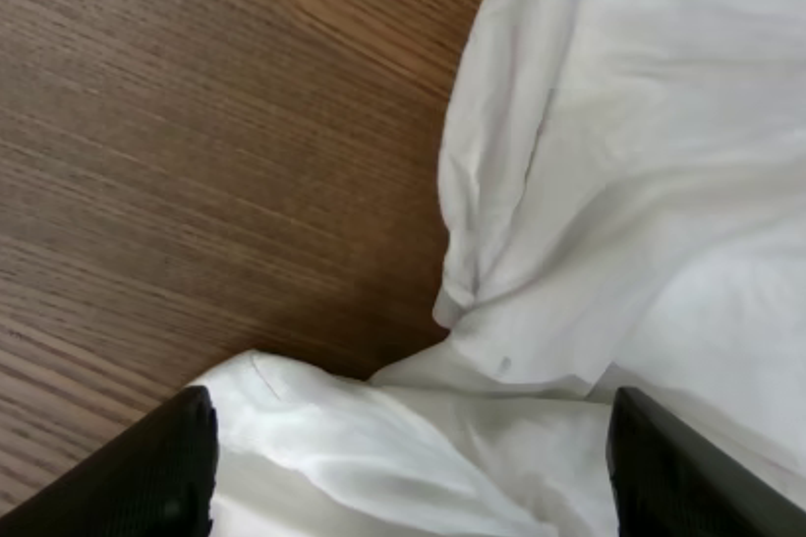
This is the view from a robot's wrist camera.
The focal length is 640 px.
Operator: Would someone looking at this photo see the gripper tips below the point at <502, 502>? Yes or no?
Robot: No
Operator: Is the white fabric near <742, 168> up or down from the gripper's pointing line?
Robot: Down
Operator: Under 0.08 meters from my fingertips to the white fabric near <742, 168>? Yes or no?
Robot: No
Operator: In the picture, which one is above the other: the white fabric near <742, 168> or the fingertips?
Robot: The white fabric near <742, 168>
